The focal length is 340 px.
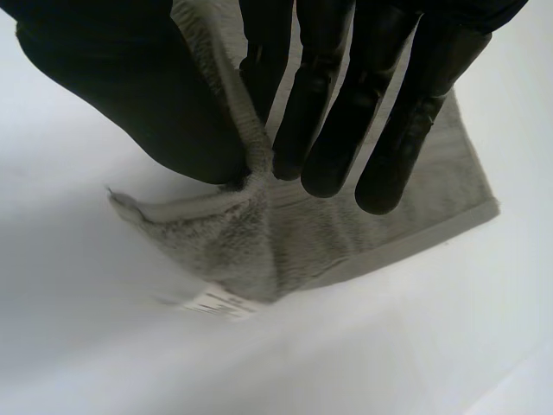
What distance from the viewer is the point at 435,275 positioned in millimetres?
443

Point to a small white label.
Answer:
(217, 303)

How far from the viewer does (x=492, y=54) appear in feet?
1.821

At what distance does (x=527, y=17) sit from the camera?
0.598 metres
